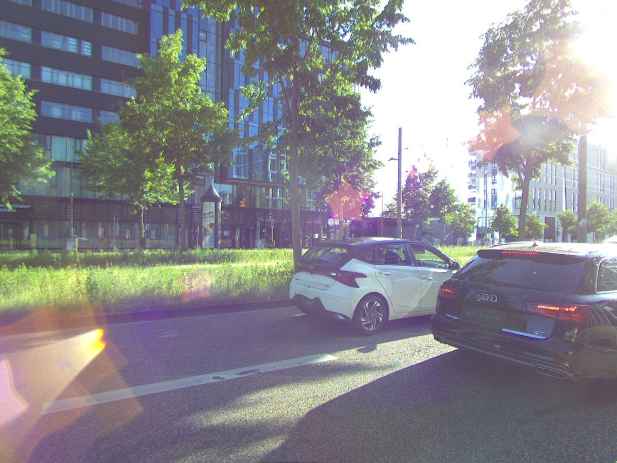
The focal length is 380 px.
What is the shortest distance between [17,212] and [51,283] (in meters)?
35.7

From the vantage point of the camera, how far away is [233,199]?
57788 mm

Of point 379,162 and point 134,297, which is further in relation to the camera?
point 379,162

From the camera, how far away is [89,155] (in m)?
26.3

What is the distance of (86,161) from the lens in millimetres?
27056

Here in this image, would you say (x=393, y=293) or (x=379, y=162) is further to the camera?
(x=379, y=162)

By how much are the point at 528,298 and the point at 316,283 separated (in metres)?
3.00

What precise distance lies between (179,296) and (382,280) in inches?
152

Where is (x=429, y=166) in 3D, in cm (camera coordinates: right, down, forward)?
(1403, -734, 4503)

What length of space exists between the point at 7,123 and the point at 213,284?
22.9 meters

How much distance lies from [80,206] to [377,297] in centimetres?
4034

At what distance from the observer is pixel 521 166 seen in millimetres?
14924

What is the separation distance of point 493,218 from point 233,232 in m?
35.9

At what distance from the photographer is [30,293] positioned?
6.48m

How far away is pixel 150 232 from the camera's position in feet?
137

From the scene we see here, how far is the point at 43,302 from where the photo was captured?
19.1ft

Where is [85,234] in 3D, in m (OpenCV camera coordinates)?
(-22.97, 0.31, 38.12)

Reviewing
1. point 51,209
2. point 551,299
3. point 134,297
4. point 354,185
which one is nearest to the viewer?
point 551,299

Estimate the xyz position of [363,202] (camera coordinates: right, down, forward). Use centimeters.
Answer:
(570, -284, 3959)

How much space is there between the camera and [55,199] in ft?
120

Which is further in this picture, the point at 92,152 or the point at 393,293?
the point at 92,152

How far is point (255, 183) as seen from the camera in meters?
48.9

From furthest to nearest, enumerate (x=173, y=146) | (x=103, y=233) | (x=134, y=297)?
1. (x=103, y=233)
2. (x=173, y=146)
3. (x=134, y=297)
